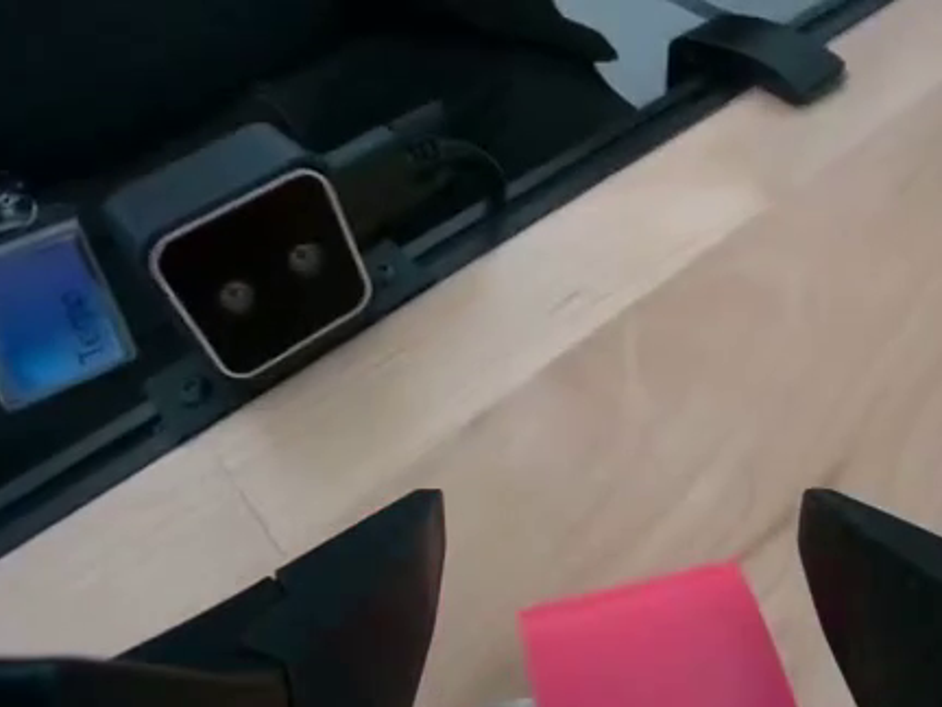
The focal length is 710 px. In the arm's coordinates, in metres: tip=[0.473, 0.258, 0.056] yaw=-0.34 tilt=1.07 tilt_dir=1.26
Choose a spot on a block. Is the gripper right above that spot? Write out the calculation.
Block: at (663, 679)
Where the gripper would land: (615, 633)
Gap right in the image ≈ 0.006 m
Gap up in the image ≈ -0.020 m
Image right, in the arm's axes = (cos(yaw), sin(yaw)) = (cos(-0.34), sin(-0.34)) = (0.943, -0.333)
Image up, in the arm's axes = (-sin(yaw), cos(yaw)) = (0.333, 0.943)
Move = gap right × image right + gap up × image up = 0.006 × (0.943, -0.333) + (-0.020) × (0.333, 0.943) = (-0.001, -0.021) m
Goal = tip + move = (0.473, 0.258) + (-0.001, -0.021) = (0.472, 0.237) m
Length of the move = √((-0.001)² + (-0.021)²) = 0.021 m
Lined up (within 0.02 m)? 0.021 ≥ 0.02, so no
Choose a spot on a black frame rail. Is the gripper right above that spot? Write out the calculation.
Black frame rail: at (517, 197)
Where the gripper would land: (615, 633)
Gap right in the image ≈ -0.024 m
Gap up in the image ≈ 0.137 m
Image right, in the arm's axes = (cos(yaw), sin(yaw)) = (cos(-0.34), sin(-0.34)) = (0.943, -0.333)
Image up, in the arm's axes = (-sin(yaw), cos(yaw)) = (0.333, 0.943)
Move = gap right × image right + gap up × image up = -0.024 × (0.943, -0.333) + 0.137 × (0.333, 0.943) = (0.023, 0.137) m
Goal = tip + move = (0.473, 0.258) + (0.023, 0.137) = (0.496, 0.395) m
Length of the move = √(0.023² + 0.137²) = 0.139 m
Lined up (within 0.02 m)? 0.139 ≥ 0.02, so no
